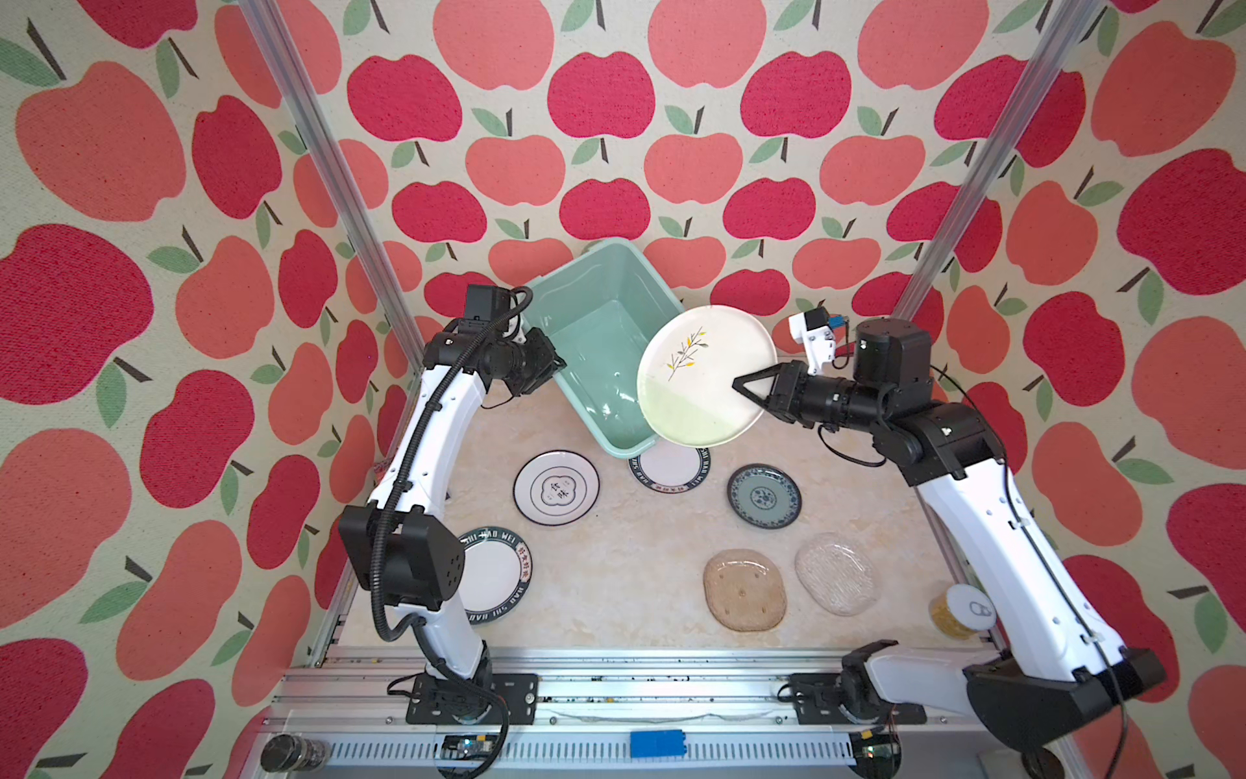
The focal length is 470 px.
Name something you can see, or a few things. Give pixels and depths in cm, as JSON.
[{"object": "amber glass square plate", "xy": [745, 591], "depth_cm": 86.8}, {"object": "small blue patterned plate", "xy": [767, 496], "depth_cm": 98.4}, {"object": "clear glass square plate", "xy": [838, 570], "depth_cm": 88.9}]
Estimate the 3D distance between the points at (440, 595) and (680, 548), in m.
0.528
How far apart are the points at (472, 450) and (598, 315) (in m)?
0.414
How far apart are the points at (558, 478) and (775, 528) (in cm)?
45.3
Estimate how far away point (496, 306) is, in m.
0.643
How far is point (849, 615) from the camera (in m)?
0.827
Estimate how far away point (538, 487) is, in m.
0.998
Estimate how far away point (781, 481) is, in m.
1.004
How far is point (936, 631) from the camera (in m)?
0.826
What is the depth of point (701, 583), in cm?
85.9
